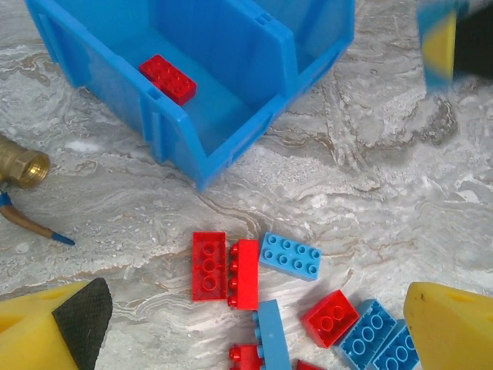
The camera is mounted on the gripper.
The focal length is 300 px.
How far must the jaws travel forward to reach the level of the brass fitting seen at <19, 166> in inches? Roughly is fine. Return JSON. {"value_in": 7}
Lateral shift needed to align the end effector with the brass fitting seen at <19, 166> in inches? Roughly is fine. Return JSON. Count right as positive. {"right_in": -8}
